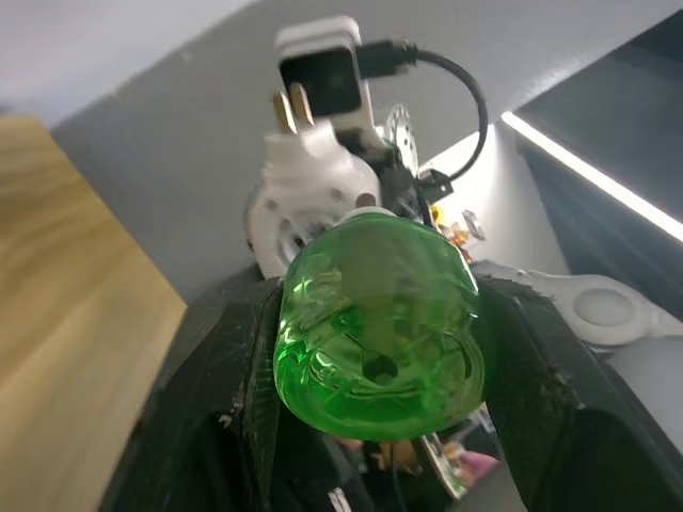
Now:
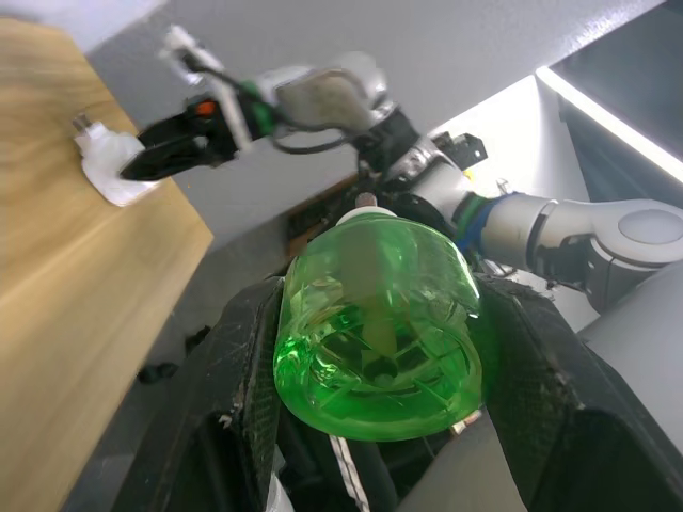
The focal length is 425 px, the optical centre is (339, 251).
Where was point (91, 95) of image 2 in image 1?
[61, 179]
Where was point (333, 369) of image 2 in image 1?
moved
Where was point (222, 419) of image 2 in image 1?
on the gripper
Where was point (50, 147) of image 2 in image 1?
[21, 244]
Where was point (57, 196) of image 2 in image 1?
[27, 295]
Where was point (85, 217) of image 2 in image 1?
[57, 311]
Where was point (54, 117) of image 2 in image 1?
[24, 210]
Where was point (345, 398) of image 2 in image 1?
moved
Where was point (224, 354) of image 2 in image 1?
on the gripper
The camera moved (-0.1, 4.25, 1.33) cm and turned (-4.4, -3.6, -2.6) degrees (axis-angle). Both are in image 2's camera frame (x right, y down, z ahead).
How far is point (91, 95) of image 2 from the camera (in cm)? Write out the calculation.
Match in image 1: (61, 179)
Lens distortion: small
With the camera's turn undone = (61, 179) rotated by (4.4, 3.6, 2.6) degrees = (98, 137)
Disparity in y = 137 - 95 = 42 px
Pixels from centre = 137 - 251 = -114 px
Depth = (focal length * move down - pixels from centre * move ahead) / disparity = (425 * 4.25 - (-114) * 1.33) / 42 = (1806.25 - (-151.62)) / 42 = 1957.87 / 42 = 46.6 cm
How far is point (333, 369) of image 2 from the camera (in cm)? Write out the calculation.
Match in image 1: it moved, so can't triangulate
Depth ~ 8.0 cm
